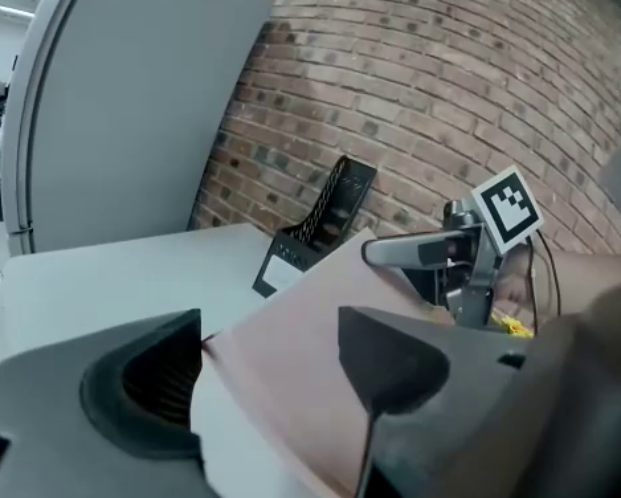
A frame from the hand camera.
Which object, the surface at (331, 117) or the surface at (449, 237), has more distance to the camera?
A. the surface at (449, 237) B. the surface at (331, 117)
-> B. the surface at (331, 117)
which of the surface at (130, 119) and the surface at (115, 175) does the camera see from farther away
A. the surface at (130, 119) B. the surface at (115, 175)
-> B. the surface at (115, 175)
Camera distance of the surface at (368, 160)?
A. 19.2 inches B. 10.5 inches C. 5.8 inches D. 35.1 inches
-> A. 19.2 inches
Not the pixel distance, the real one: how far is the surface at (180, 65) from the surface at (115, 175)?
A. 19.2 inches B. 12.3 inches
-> B. 12.3 inches
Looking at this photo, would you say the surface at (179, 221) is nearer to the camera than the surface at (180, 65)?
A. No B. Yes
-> A. No
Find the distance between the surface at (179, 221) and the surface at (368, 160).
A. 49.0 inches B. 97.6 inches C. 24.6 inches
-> C. 24.6 inches
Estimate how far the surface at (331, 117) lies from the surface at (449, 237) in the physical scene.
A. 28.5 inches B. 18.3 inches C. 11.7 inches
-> B. 18.3 inches
